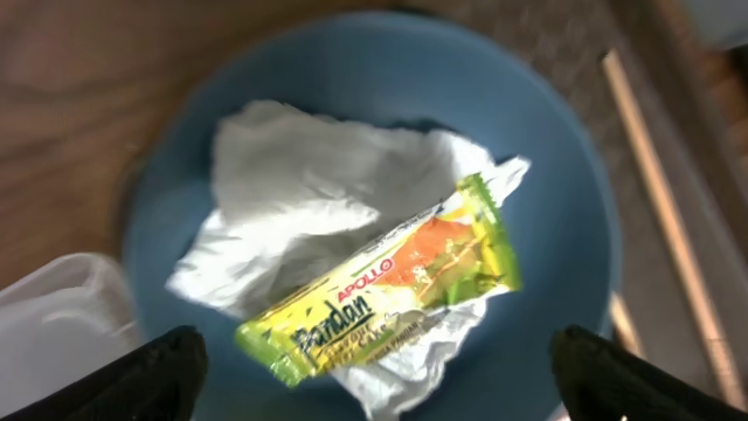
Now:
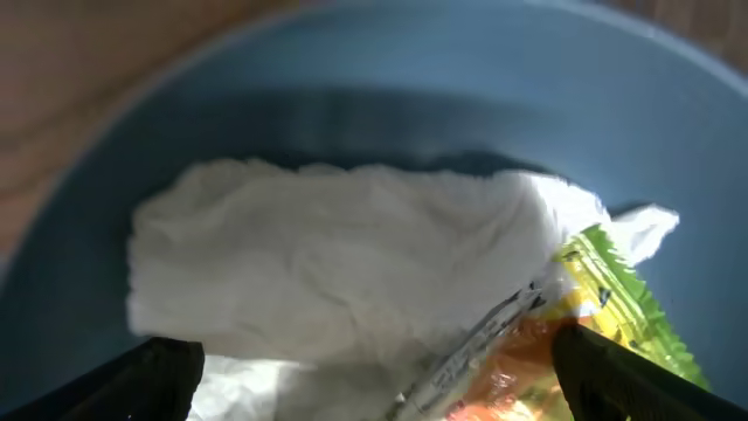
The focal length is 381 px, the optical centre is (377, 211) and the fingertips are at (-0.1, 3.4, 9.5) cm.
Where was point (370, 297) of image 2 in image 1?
[347, 196]
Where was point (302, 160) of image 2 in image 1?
[315, 110]
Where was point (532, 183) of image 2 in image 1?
[450, 140]
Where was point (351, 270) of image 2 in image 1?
[338, 177]
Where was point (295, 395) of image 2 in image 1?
[294, 252]
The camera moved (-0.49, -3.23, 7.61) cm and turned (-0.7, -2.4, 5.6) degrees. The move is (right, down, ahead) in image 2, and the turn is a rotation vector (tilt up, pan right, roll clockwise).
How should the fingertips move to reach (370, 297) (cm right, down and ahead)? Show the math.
In image 1: (347, 196)
Lens distortion: small
Without the rotation = (347, 196) rotated by (0.7, 2.4, -5.6) degrees = (361, 194)
Disparity in y = 194 - 297 = -103 px
Pixels from centre = 194 - 211 = -17 px
Depth = (focal length * move down - pixels from centre * move ahead) / disparity = (381 * (-3.23) - (-17) * 7.61) / (-103) = (-1230.63 - (-129.37)) / (-103) = -1101.26 / (-103) = 10.7 cm
Right of the camera = (x - centre x) * depth / focal length = (370 - 377) * 10.7 / 381 = -0.2 cm
Down from the camera = (y - centre y) * depth / focal length = (297 - 211) * 10.7 / 381 = 2.4 cm
Offset = (right, down, depth) - fingertips = (-0.2, 2.4, 10.7) - (-0.1, 3.4, 9.5) = (-0.1, -1.0, 1.2) cm
Between the fingers? maybe
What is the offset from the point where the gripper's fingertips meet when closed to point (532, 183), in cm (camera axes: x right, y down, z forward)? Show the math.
In image 1: (450, 140)
Lens distortion: small
Without the rotation = (450, 140) rotated by (0.7, 2.4, -5.6) degrees = (459, 127)
Disparity in x = 459 - 532 = -73 px
Pixels from centre = 459 - 377 = 82 px
Depth = (focal length * move right - pixels from centre * move ahead) / disparity = (381 * (-0.49) - 82 * 7.61) / (-73) = (-186.69 - 624.02) / (-73) = -810.71 / (-73) = 11.1 cm
Right of the camera = (x - centre x) * depth / focal length = (532 - 377) * 11.1 / 381 = 4.5 cm
Down from the camera = (y - centre y) * depth / focal length = (183 - 211) * 11.1 / 381 = -0.8 cm
Offset = (right, down, depth) - fingertips = (4.5, -0.8, 11.1) - (-0.1, 3.4, 9.5) = (4.6, -4.2, 1.6) cm
Between the fingers? no
